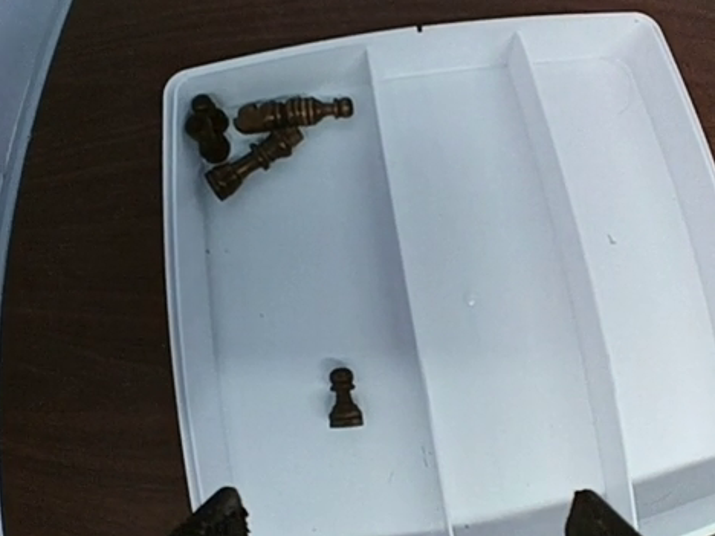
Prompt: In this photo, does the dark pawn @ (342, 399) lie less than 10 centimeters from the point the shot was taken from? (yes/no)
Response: no

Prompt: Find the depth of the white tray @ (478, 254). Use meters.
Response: 0.248 meters

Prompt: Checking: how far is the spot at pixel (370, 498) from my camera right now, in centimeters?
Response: 22.6 centimeters

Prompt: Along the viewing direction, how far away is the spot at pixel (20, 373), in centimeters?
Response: 26.2 centimeters

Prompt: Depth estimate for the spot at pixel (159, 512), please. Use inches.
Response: 9.3 inches

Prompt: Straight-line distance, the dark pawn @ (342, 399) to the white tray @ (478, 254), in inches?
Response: 3.8 inches

